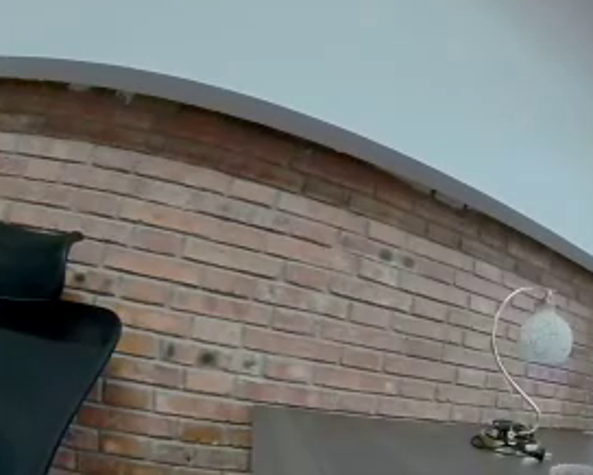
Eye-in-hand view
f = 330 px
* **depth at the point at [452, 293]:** 0.898 m
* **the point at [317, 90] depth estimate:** 0.857 m
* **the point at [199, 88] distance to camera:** 0.838 m
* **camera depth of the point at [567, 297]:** 0.961 m
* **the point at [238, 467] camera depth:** 0.702 m
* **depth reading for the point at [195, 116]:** 0.941 m
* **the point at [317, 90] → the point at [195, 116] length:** 0.324 m
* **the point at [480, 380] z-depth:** 0.827 m
